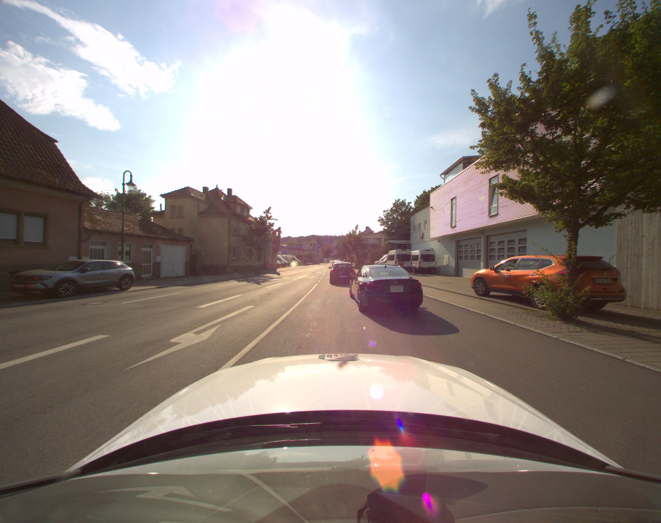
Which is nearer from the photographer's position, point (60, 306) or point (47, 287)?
point (60, 306)

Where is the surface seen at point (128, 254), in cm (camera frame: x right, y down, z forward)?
(-1557, -41, 1860)

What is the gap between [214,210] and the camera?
28.7m

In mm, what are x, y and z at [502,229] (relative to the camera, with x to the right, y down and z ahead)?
(11872, -2097, 17517)

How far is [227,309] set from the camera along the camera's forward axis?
25.3 ft

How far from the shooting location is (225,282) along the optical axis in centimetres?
1785

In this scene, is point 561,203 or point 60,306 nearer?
point 561,203

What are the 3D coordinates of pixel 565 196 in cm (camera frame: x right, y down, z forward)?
(548, -149, 589)

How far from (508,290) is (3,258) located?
68.3 feet

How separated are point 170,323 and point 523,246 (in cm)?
1897

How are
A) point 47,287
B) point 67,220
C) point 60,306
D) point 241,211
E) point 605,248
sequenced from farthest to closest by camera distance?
point 241,211 → point 67,220 → point 605,248 → point 47,287 → point 60,306

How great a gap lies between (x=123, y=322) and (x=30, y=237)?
11.1 metres

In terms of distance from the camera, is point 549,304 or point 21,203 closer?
point 549,304

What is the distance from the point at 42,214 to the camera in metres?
12.0

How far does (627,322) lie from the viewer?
5728 mm

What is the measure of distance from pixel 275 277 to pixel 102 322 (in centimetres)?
1756

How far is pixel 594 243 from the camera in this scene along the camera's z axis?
11259 mm

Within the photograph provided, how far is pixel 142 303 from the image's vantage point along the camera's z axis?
900 centimetres

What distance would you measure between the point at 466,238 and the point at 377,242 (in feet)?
89.8

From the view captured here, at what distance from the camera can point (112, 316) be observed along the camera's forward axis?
6.86 meters

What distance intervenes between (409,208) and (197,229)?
33340 millimetres

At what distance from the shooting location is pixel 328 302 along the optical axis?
9.12 m

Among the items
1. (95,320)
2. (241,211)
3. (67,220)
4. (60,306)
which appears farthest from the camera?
(241,211)
